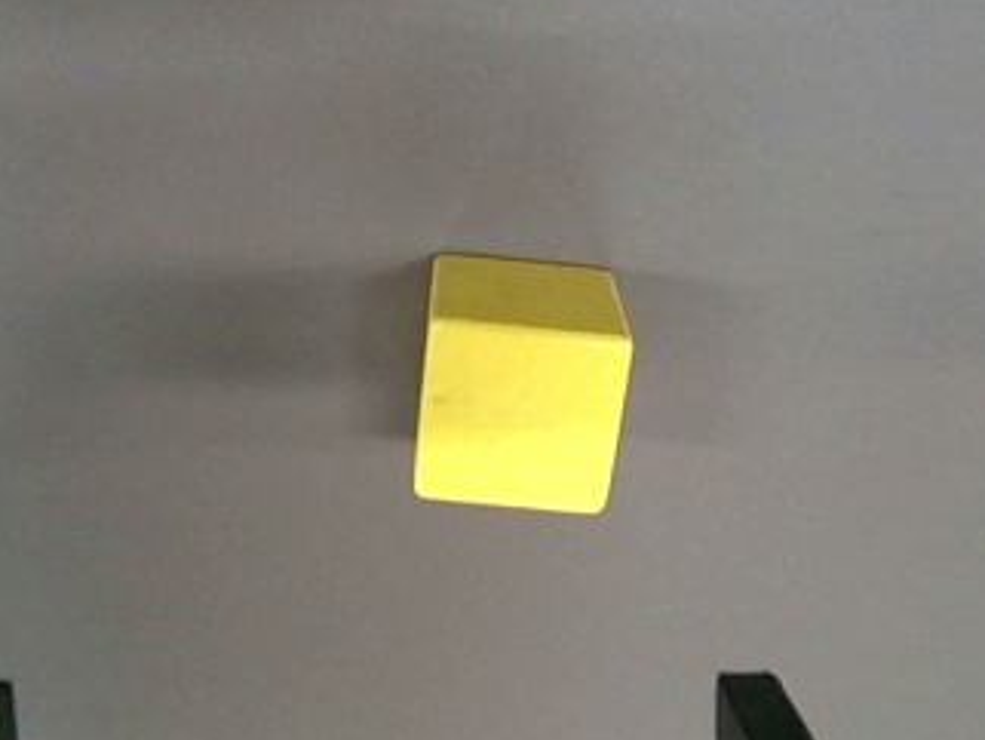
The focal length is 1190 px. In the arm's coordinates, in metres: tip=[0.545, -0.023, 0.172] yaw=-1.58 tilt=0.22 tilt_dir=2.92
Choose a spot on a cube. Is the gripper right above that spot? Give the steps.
Cube: pixel (523, 382)
Where the gripper would land: (419, 347)
Offset right in the picture ≈ 0.024 m
Offset up in the picture ≈ -0.009 m
Picture right, in the arm's axes = (cos(yaw), sin(yaw)) = (cos(-1.58), sin(-1.58)) = (-0.009, -1.000)
Picture up, in the arm's axes = (-sin(yaw), cos(yaw)) = (1.000, -0.009)
Move = offset right × picture right + offset up × picture up = 0.024 × (-0.009, -1.000) + (-0.009) × (1.000, -0.009) = (-0.009, -0.024) m
Target = tip + move = (0.545, -0.023) + (-0.009, -0.024) = (0.536, -0.047) m
Length of the move = √((-0.009)² + (-0.024)²) = 0.026 m
Lined up (within 0.02 m)? 0.026 ≥ 0.02, so no
